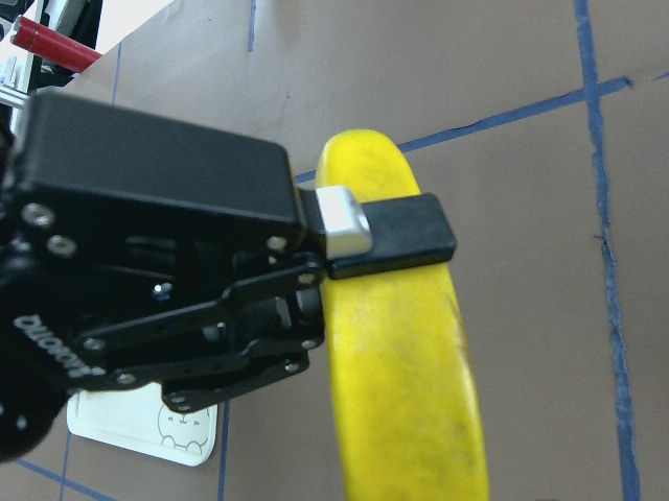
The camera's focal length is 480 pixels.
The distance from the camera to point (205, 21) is 29 inches.
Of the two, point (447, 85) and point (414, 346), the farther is point (447, 85).
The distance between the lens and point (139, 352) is 5 inches.
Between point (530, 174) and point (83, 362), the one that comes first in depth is point (83, 362).
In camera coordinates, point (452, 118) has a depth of 17 inches.
